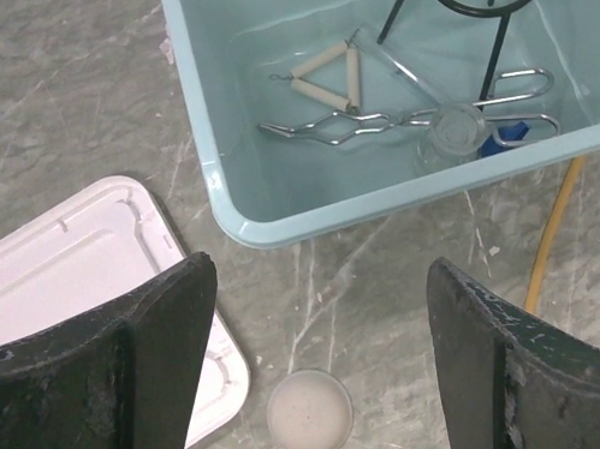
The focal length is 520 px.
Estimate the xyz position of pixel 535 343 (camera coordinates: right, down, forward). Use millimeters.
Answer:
(38, 19, 82)

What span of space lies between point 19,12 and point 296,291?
1.234 feet

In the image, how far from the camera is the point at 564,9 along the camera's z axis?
366 millimetres

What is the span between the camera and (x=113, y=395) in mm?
87

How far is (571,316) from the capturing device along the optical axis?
0.390 m

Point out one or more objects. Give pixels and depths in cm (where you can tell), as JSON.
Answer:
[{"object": "blue-capped tube", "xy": [504, 132], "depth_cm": 40.5}, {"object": "silver wire triangle", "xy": [332, 79]}]

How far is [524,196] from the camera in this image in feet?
1.353

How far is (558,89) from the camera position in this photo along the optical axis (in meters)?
0.391

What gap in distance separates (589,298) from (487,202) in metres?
0.108

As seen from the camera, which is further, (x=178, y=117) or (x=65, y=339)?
(x=178, y=117)

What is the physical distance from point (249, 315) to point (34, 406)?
1.179 feet

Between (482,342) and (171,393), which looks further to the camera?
(171,393)

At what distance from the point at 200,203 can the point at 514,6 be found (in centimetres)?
28.2

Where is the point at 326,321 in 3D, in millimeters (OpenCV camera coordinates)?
(22, 76, 413)

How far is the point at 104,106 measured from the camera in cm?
47.3

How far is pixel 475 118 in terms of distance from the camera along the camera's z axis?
0.338 metres

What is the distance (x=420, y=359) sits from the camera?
0.399 metres

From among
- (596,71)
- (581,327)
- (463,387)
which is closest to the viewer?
(463,387)
